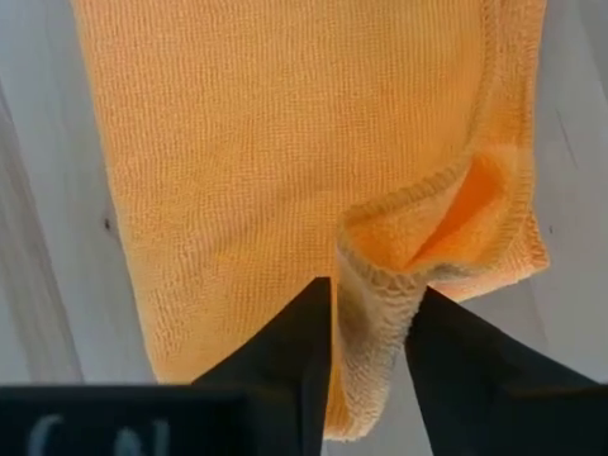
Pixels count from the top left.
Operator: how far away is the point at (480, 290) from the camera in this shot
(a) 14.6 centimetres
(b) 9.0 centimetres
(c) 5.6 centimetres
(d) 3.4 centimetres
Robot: (a) 14.6 centimetres
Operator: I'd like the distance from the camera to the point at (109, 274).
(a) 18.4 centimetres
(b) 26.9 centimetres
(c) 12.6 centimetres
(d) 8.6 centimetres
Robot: (a) 18.4 centimetres
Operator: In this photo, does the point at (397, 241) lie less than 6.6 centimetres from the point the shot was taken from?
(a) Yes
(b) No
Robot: (b) No
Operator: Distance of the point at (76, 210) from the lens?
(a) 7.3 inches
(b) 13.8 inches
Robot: (a) 7.3 inches
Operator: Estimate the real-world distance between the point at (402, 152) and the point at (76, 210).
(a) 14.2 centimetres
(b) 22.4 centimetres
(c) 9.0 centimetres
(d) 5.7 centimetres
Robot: (a) 14.2 centimetres
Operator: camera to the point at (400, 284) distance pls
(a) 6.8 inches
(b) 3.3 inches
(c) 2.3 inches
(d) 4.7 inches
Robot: (b) 3.3 inches
